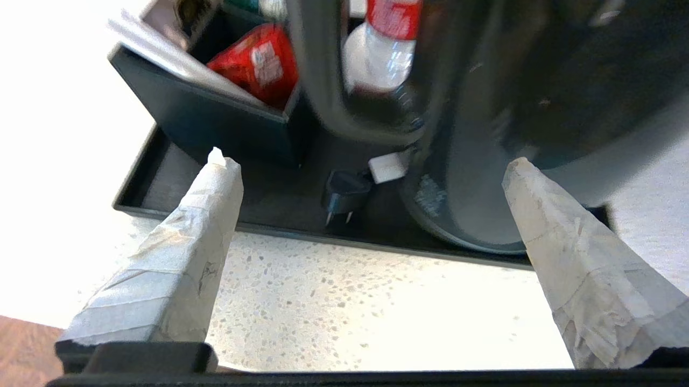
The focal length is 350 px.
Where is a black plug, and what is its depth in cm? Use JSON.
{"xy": [347, 184], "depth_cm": 23.3}
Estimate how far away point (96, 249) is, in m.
0.229
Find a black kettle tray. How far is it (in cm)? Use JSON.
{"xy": [281, 213], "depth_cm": 24.2}
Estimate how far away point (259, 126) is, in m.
0.240
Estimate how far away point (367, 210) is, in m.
0.236
